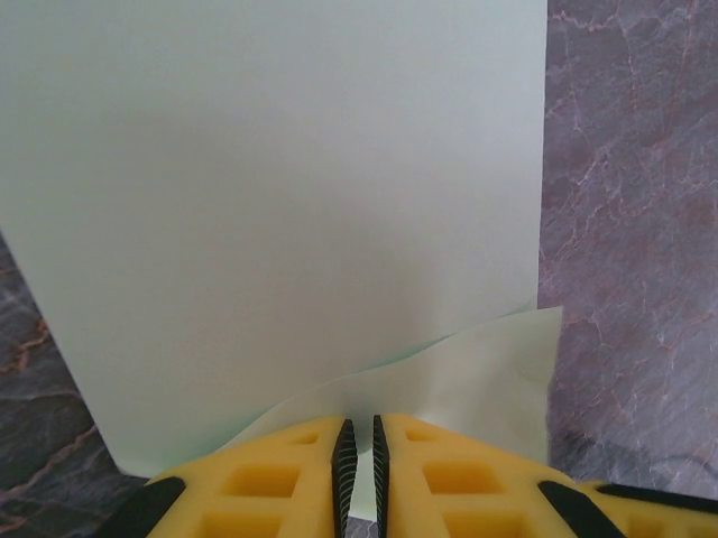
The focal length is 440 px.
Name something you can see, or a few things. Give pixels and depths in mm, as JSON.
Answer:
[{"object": "paper", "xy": [281, 202], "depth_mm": 73}]

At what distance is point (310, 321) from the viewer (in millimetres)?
82

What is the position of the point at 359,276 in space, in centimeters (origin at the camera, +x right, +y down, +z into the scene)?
(0.1, 0.1, 8.5)

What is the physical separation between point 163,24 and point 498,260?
8.0 centimetres

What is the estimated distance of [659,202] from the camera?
0.133 meters

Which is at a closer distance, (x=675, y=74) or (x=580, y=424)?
(x=675, y=74)

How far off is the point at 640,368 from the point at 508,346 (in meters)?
0.077

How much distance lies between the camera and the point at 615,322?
0.138m

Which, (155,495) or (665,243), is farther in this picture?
(665,243)

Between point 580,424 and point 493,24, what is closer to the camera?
point 493,24

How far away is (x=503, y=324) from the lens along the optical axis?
0.110 meters

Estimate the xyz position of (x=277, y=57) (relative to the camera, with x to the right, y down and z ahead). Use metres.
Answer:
(-0.012, -0.032, 0.067)

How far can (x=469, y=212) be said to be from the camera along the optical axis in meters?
0.095

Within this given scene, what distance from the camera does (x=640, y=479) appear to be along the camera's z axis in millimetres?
181

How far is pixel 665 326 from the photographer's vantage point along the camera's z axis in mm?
157

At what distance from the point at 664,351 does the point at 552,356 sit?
70 millimetres

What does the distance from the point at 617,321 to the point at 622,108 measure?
0.065 metres

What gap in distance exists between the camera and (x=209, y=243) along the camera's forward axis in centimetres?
6.9
